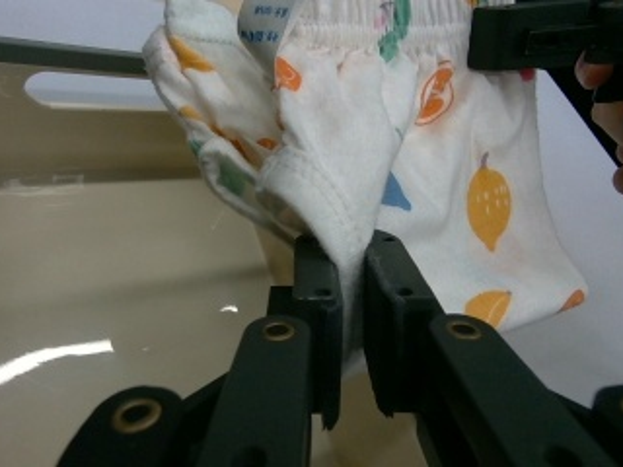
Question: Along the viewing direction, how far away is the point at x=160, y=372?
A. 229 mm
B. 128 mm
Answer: A

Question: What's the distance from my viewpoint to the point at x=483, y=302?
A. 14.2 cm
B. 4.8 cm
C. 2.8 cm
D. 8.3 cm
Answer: A

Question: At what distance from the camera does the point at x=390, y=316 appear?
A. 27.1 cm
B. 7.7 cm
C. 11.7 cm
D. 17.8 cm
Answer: B

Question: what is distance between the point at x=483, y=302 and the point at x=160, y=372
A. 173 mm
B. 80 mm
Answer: A

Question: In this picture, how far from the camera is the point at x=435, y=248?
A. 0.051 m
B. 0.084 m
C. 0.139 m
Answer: C

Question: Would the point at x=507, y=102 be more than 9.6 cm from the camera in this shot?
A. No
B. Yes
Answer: B

